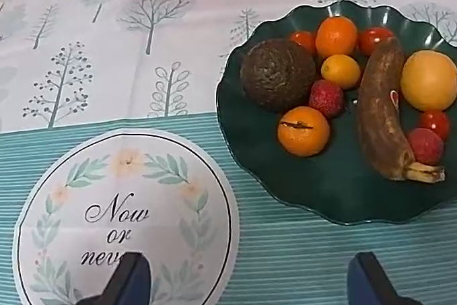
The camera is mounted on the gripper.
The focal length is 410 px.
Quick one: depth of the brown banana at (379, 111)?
30.5 cm

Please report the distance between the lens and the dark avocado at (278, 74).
31.5 cm

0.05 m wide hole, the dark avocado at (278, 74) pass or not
no

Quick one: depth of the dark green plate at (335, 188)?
30.8 cm

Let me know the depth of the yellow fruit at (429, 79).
31.3 cm

